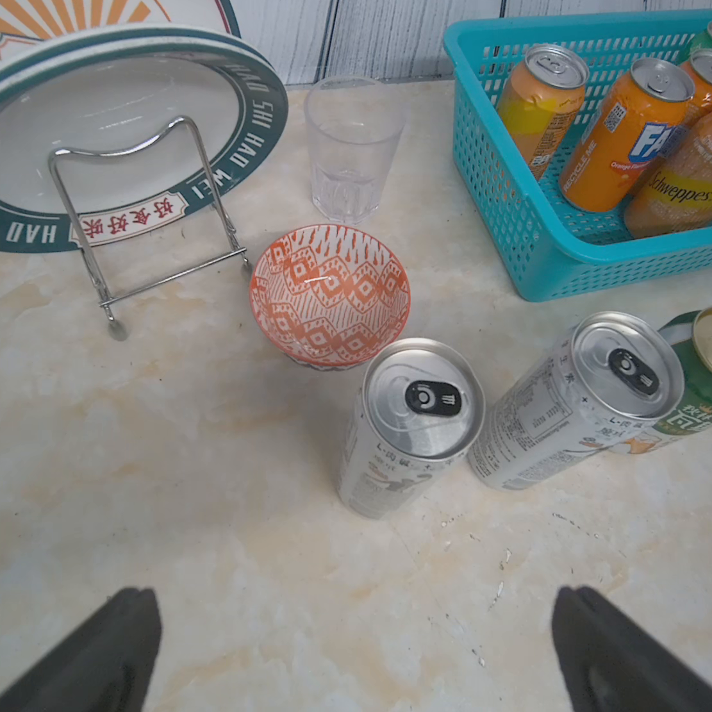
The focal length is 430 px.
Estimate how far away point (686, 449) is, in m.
0.343
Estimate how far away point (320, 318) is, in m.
0.349
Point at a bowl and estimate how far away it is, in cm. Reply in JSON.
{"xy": [331, 282], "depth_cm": 35.5}
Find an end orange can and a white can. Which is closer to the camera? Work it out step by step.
End orange can: pixel (643, 109), depth: about 34.8 cm
White can: pixel (604, 387), depth: about 19.6 cm
Depths: 19.6 < 34.8
Closer to the camera: white can
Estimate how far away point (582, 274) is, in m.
0.328
